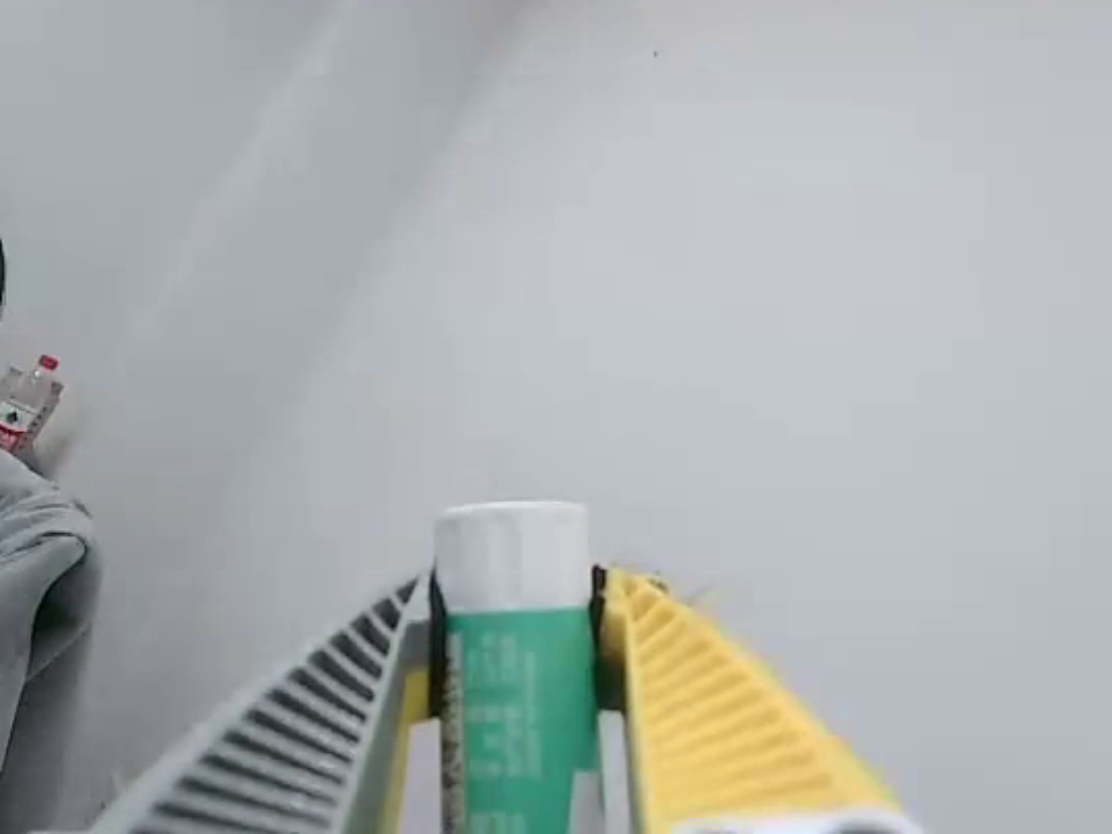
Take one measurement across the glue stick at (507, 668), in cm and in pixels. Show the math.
Real span ≈ 1.8 cm
Endpoints: (447, 670), (593, 666)
Span in the image = √((593 - 447)² + (670 - 666)²) = 146 px
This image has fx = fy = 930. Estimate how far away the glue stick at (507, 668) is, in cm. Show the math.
Depth = focal length × real span / span in the image = 930 × 1.8 / 146 = 11.5 cm
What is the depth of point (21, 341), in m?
1.707
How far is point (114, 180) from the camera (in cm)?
174.7
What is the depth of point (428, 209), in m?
1.469
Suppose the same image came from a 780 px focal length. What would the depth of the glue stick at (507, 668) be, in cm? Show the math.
Depth = focal length × real span / span in the image = 780 × 1.8 / 146 = 9.6 cm
